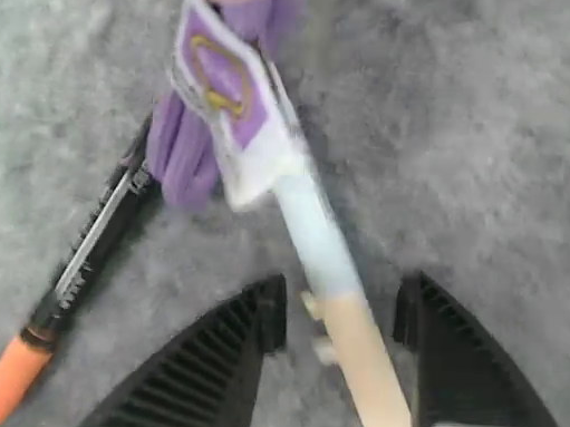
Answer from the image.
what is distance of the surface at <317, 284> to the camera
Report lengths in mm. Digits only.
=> 126
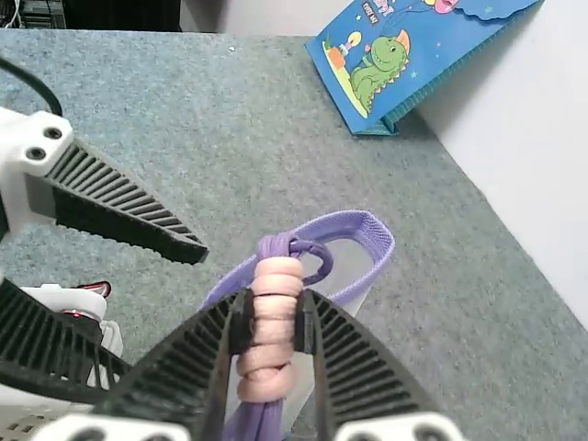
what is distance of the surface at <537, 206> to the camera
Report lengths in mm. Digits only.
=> 519
